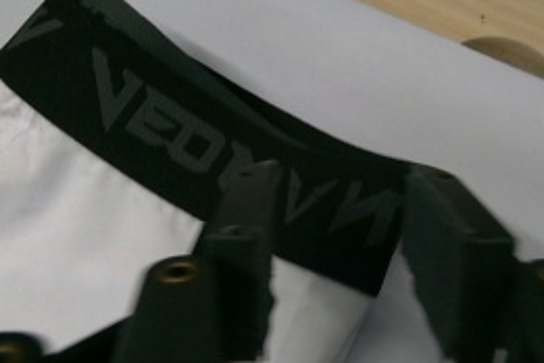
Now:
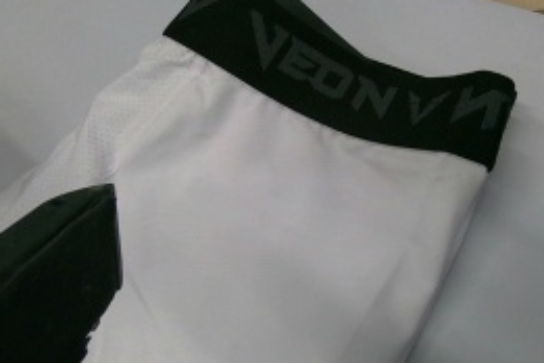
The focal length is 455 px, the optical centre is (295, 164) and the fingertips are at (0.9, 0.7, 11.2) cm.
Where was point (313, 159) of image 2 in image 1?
[162, 255]
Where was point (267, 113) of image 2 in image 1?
[110, 187]
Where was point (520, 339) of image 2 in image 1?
out of view
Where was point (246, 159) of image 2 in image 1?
[80, 247]
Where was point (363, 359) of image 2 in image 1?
out of view
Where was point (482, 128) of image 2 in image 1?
[367, 244]
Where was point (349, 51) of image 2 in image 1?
[226, 102]
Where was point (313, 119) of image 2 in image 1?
[166, 200]
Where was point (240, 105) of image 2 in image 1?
[77, 173]
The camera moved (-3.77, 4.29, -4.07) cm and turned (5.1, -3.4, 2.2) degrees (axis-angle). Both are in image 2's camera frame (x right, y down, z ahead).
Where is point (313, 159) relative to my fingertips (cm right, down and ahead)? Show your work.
In image 1: (162, 255)
Lens distortion: small
With the camera's turn undone = (162, 255) rotated by (-5.1, 3.4, -2.2) degrees = (193, 301)
Disparity in y = 301 - 159 = 142 px
Pixels from centre = 301 - 164 = 137 px
Depth = (focal length · move down - pixels from centre · move ahead) / disparity = (455 · 4.29 - 137 · (-4.07)) / 142 = (1951.95 - (-557.59)) / 142 = 2509.54 / 142 = 17.7 cm
Right of the camera = (x - centre x) · depth / focal length = (313 - 295) · 17.7 / 455 = 0.7 cm
Down from the camera = (y - centre y) · depth / focal length = (159 - 164) · 17.7 / 455 = -0.2 cm
Offset = (right, down, depth) - fingertips = (0.7, -0.2, 17.7) - (0.9, 0.7, 11.2) = (-0.2, -0.9, 6.5) cm
Would closing now pinch that exact spot? no
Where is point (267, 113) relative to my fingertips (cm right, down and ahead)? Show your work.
In image 1: (110, 187)
Lens distortion: small
With the camera's turn undone = (110, 187) rotated by (-5.1, 3.4, -2.2) degrees = (141, 233)
Disparity in x = 141 - 267 = -126 px
Pixels from centre = 141 - 295 = -154 px
Depth = (focal length · move right - pixels from centre · move ahead) / disparity = (455 · (-3.77) - (-154) · (-4.07)) / (-126) = (-1715.35 - 626.78) / (-126) = -2342.13 / (-126) = 18.6 cm
Right of the camera = (x - centre x) · depth / focal length = (267 - 295) · 18.6 / 455 = -1.1 cm
Down from the camera = (y - centre y) · depth / focal length = (113 - 164) · 18.6 / 455 = -2.1 cm
Offset = (right, down, depth) - fingertips = (-1.1, -2.1, 18.6) - (0.9, 0.7, 11.2) = (-2.0, -2.8, 7.4) cm
Would closing now pinch that exact spot? no
